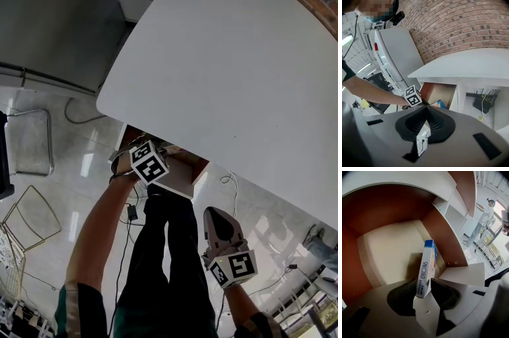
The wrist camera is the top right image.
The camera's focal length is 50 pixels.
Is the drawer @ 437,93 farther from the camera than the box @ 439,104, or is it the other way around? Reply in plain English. The drawer lies farther out.
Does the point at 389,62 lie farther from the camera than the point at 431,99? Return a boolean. True
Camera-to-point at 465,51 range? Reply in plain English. It's roughly 38.6 cm from the lens.
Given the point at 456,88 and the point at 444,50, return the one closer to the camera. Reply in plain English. Looks like the point at 456,88.
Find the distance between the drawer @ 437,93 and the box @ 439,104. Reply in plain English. The distance is about 11.8 cm.
